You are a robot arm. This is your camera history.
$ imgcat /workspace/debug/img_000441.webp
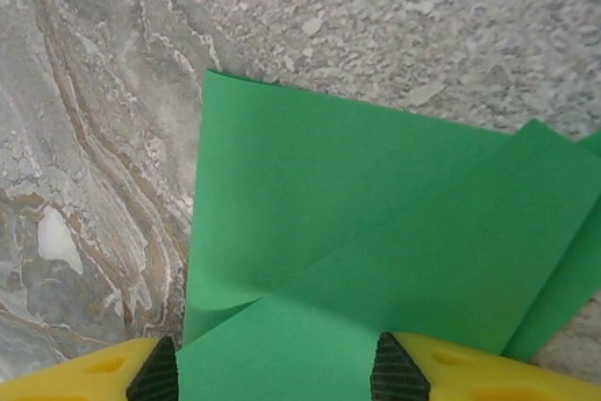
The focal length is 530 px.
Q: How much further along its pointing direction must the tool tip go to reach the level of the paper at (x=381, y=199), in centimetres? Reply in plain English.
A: In the pointing direction, the distance still to close between the jaws and the paper at (x=381, y=199) is 0.7 centimetres.
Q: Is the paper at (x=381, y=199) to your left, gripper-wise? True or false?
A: false
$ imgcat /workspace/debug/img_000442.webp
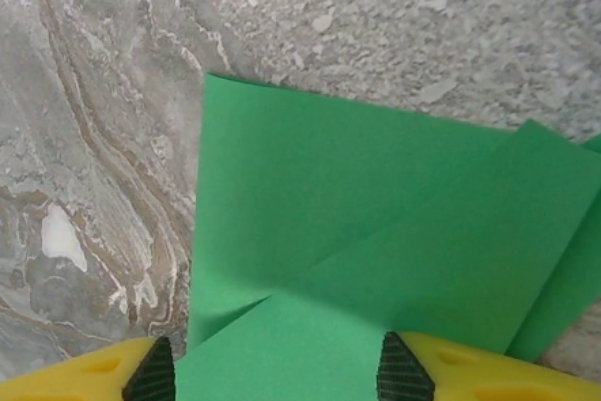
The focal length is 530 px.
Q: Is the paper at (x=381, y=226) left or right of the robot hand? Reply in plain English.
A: The paper at (x=381, y=226) is positioned to the gripper's right.
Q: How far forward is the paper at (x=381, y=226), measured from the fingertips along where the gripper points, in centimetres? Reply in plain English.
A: To be level with the paper at (x=381, y=226), the gripper must still advance 0.7 centimetres.
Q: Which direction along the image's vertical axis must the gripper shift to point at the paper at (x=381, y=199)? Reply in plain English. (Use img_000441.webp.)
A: Going by the hand-eye camera, the hand must shift toward the paper at (x=381, y=199) up.
